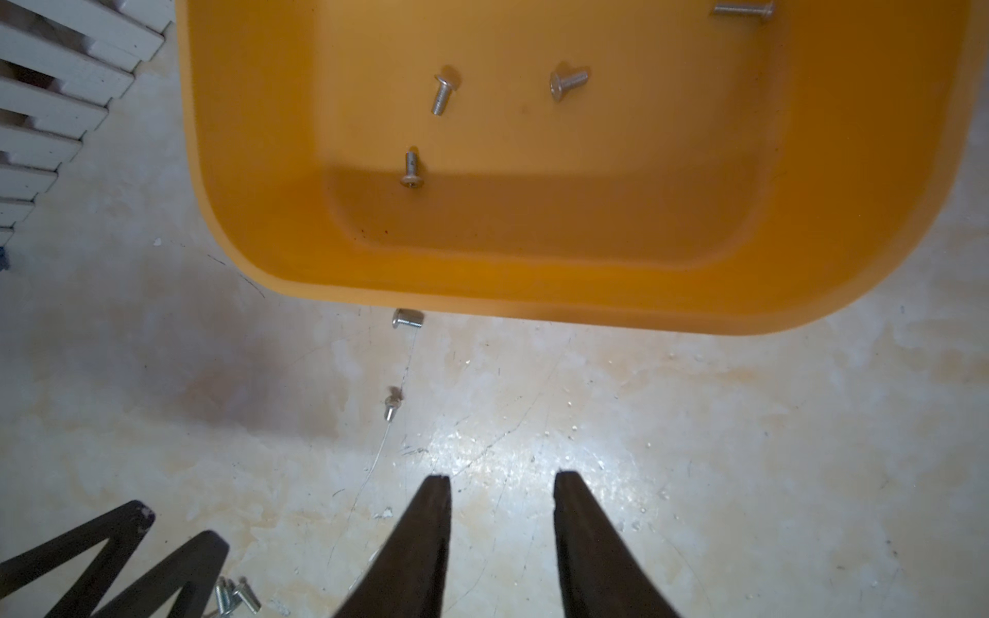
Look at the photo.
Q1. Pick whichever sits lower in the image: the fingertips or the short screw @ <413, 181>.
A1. The fingertips.

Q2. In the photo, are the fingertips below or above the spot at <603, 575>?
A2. Above.

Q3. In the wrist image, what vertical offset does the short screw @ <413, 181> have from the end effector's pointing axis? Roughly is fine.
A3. 0.06 metres up.

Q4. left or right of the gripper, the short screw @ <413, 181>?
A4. Left.

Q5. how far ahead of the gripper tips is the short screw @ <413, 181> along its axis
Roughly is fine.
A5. 0.12 metres.

